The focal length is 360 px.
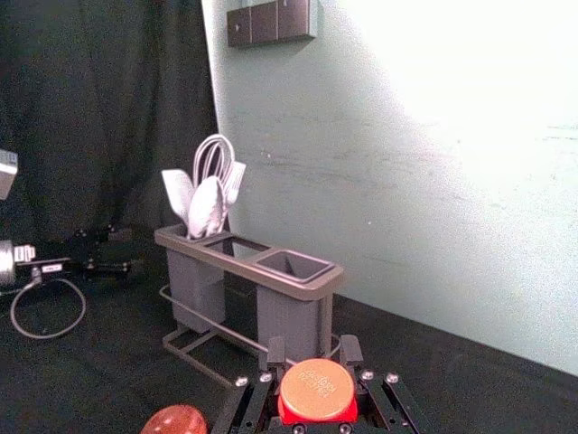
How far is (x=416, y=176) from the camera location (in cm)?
77.9

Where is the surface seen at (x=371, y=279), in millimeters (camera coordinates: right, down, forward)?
(213, 158, 910)

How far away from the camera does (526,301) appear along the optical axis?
2.314 feet

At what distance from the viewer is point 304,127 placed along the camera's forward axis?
920 mm

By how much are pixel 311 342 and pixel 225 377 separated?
15.5 cm

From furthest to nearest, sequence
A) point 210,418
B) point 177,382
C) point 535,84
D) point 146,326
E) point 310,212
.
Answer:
point 310,212 > point 535,84 > point 146,326 > point 177,382 > point 210,418

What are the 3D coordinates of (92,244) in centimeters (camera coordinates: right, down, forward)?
(-28.0, 3.8, 50.6)

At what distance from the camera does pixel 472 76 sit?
669mm

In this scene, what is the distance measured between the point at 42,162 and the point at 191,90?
413 millimetres

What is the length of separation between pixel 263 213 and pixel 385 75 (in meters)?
0.517

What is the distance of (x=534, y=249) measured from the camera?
677 millimetres

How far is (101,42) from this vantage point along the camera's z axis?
0.839 meters

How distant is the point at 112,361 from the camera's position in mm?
447

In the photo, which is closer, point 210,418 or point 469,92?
point 210,418

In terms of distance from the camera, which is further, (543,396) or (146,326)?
(146,326)

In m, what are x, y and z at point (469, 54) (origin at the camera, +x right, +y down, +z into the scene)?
(0.340, -0.307, 0.664)

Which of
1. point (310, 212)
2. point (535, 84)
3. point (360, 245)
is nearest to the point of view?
point (535, 84)

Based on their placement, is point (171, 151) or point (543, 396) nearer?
point (543, 396)

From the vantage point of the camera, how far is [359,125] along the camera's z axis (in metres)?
0.828

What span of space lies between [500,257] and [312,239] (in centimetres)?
45.8

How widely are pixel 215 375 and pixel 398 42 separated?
708mm

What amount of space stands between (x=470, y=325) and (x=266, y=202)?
24.18 inches

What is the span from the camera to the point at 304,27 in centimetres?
80.8
